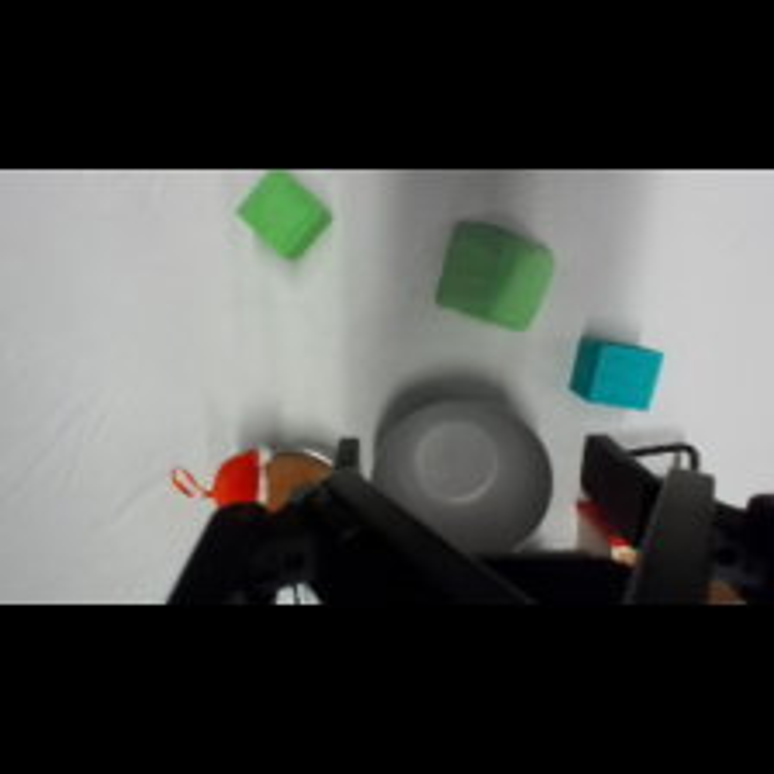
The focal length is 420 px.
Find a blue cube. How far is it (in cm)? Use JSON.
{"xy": [616, 371], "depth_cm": 38.0}
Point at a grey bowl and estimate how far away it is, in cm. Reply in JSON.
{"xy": [464, 471], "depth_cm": 45.2}
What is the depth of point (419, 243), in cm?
40.9
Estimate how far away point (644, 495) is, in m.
0.114
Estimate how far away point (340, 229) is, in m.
0.409
